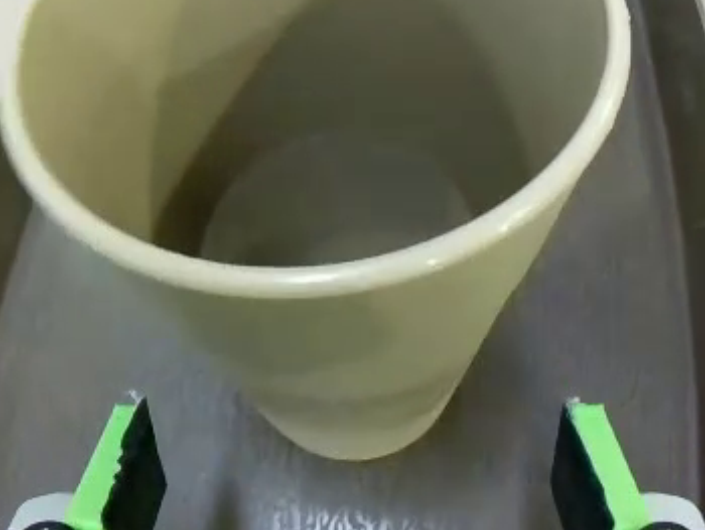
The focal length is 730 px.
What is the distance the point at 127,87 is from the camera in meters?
0.12

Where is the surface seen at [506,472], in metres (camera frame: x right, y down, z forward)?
(0.047, 0.064, 0.216)

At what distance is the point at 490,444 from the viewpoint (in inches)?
8.67

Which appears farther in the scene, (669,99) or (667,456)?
(669,99)

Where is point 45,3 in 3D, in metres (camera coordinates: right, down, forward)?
(-0.046, -0.038, 0.097)

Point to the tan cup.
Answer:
(317,156)

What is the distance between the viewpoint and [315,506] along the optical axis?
216 millimetres

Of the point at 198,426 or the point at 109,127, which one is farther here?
the point at 198,426

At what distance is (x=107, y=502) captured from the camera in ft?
0.38

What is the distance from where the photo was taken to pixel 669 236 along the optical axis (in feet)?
0.81

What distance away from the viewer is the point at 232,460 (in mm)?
224

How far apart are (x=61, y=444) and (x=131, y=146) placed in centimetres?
14.1

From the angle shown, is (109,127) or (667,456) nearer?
(109,127)

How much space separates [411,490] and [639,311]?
0.318 feet

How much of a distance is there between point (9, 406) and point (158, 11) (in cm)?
17.3

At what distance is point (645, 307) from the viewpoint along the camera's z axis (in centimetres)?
23.6

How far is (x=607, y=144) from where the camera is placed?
26.4 centimetres

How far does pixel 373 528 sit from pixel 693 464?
0.340 feet
